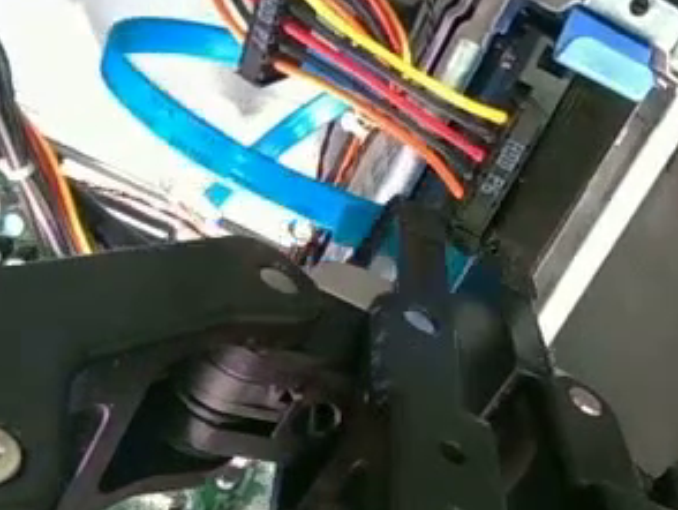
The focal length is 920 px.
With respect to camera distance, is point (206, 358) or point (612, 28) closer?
point (206, 358)

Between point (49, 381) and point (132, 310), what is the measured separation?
1.6 cm

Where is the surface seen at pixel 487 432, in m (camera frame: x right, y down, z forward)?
(0.016, 0.019, 0.096)

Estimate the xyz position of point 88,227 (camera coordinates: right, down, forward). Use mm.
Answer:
(-72, -8, 268)

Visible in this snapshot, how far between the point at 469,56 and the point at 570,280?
0.046 metres

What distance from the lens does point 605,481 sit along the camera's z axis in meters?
0.105

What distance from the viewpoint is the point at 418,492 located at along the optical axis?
0.266 feet

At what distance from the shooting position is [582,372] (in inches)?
11.81

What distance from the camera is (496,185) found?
0.542ft

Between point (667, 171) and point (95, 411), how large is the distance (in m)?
0.256

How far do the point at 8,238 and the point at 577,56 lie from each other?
22.6 centimetres

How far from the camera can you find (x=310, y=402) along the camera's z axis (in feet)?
0.368

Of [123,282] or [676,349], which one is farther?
[676,349]

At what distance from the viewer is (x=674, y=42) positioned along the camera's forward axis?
6.08 inches

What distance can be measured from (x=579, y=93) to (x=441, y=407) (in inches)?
3.43

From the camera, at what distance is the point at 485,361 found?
0.135m

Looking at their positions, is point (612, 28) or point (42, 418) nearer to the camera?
point (42, 418)

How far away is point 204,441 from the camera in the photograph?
0.105m

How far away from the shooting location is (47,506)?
0.223ft

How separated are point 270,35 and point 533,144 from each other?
5.1 cm

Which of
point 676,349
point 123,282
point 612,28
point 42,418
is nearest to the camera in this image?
point 42,418

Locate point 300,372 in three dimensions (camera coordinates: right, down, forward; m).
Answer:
(-0.004, 0.014, 0.109)

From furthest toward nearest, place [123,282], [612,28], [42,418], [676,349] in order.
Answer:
[676,349] → [612,28] → [123,282] → [42,418]
